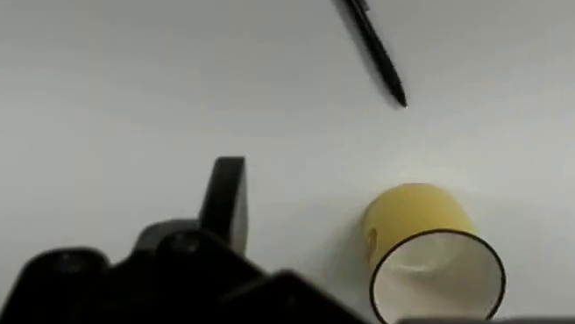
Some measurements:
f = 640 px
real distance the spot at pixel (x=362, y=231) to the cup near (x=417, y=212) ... 8 cm
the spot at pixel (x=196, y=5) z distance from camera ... 46 cm
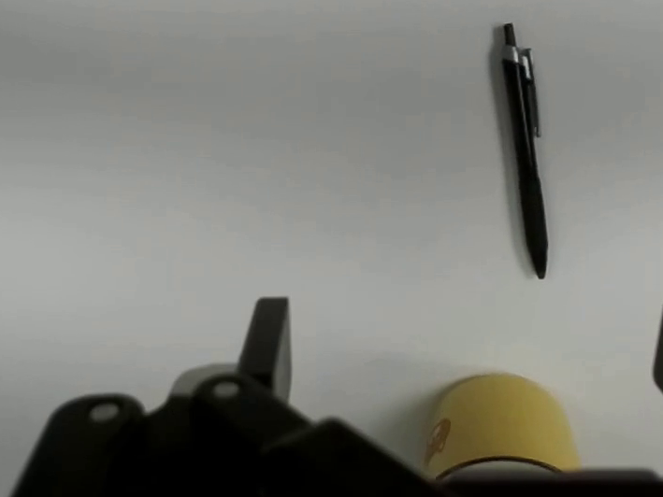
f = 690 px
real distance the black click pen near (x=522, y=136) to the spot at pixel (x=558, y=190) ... 4 cm
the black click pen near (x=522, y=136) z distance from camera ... 35 cm
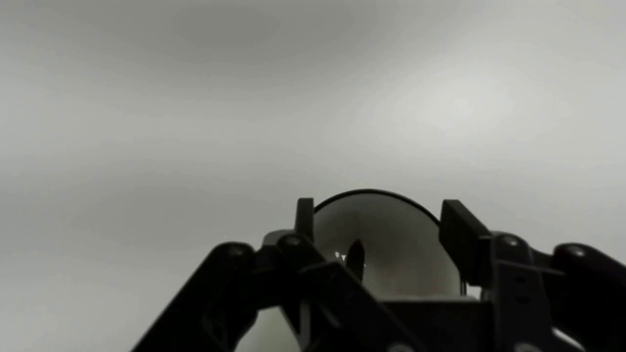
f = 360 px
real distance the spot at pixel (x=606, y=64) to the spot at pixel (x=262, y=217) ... 35 cm
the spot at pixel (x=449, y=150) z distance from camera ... 30 cm
